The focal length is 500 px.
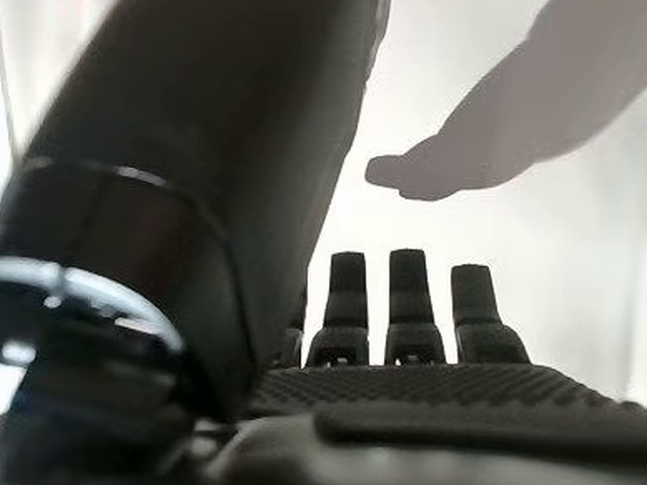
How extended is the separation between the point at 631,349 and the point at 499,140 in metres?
0.15

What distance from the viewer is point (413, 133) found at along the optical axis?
0.850 ft

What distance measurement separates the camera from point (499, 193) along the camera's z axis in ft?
0.86

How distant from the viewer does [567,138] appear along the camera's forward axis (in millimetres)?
255

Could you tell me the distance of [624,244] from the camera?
0.27 m

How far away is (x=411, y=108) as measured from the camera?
0.26 m

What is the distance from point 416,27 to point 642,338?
8.68 inches

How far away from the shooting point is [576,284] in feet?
0.90

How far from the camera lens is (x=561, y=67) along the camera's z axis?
24.7cm

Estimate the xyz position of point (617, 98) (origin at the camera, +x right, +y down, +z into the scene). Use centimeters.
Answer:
(15.1, -7.4, 25.3)

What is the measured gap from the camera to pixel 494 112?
0.827 feet

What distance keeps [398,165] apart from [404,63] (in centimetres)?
5.1

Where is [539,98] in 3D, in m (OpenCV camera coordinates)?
(0.109, -0.073, 0.250)

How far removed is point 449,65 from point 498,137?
0.144 feet

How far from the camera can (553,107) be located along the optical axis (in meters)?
0.25

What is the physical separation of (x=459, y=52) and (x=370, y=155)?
0.219ft

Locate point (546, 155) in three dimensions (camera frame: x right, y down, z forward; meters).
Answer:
(0.116, -0.045, 0.257)

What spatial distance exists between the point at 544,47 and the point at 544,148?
4.9 centimetres
